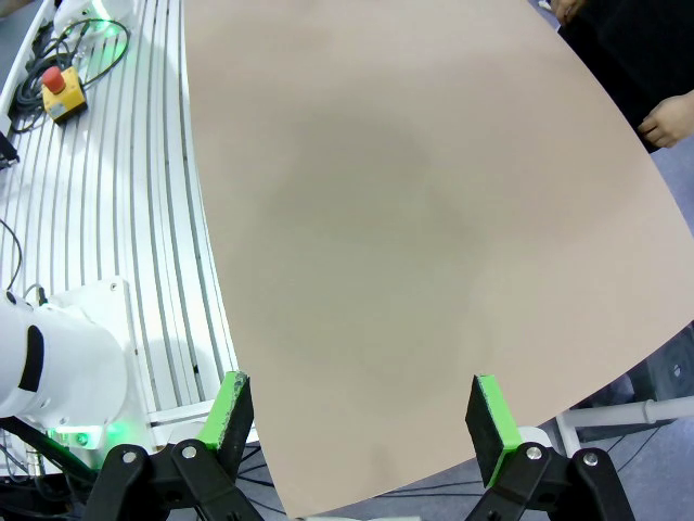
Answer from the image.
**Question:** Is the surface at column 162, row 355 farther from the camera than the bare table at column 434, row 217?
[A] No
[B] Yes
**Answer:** [B] Yes

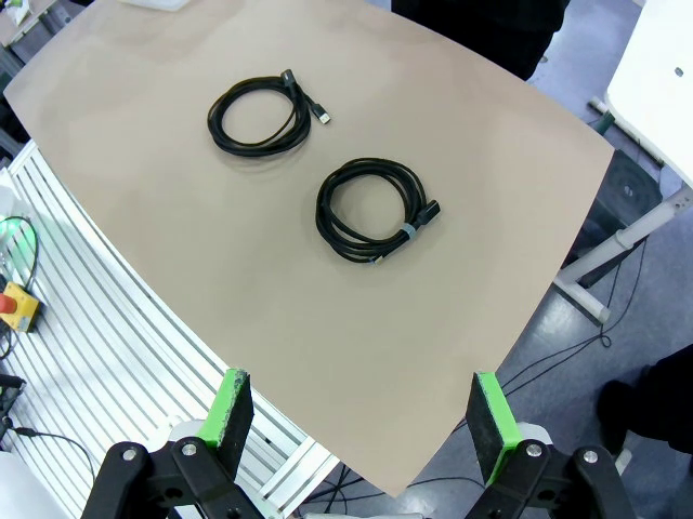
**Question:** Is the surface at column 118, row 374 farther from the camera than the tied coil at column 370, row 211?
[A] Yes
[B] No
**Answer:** [A] Yes

